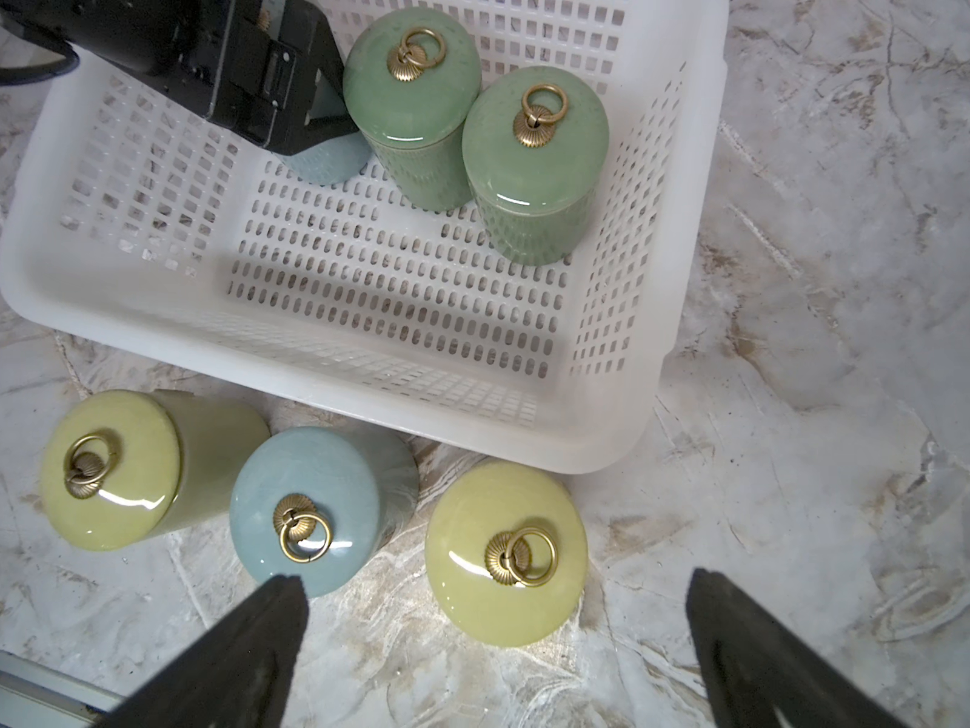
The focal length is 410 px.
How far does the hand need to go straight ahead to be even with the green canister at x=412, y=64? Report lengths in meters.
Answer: Looks like 0.199 metres.
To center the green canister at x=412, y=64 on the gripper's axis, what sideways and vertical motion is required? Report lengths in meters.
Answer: Approximately 0.048 metres left and 0.123 metres up.
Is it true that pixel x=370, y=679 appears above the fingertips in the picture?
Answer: No.
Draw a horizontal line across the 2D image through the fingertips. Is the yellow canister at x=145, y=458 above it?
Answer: Yes.
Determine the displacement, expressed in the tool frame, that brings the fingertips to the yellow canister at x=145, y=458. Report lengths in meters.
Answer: Move 0.182 metres left, 0.047 metres down and 0.102 metres forward.
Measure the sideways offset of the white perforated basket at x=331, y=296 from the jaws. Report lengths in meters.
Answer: Maybe 0.128 metres left.
